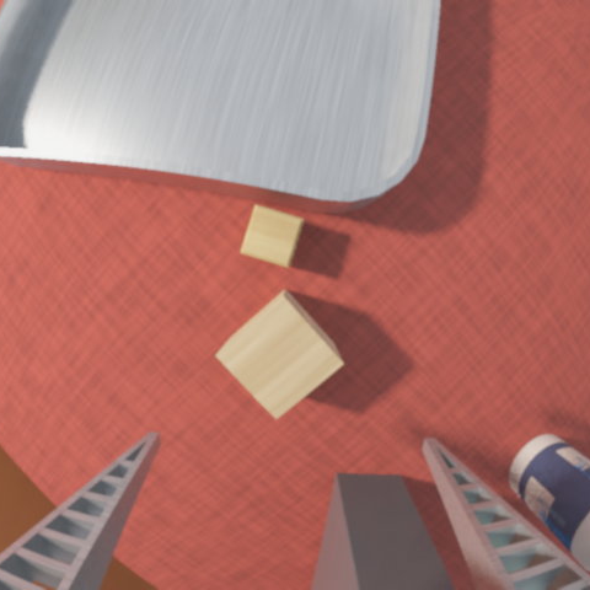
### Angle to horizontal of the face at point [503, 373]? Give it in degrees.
0

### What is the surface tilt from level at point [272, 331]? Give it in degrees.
0

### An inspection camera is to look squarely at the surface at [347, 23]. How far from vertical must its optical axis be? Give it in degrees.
0

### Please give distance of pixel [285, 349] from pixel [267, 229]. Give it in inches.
2.3

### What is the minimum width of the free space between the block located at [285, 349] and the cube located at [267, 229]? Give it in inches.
0.5

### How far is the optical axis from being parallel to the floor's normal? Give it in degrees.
5

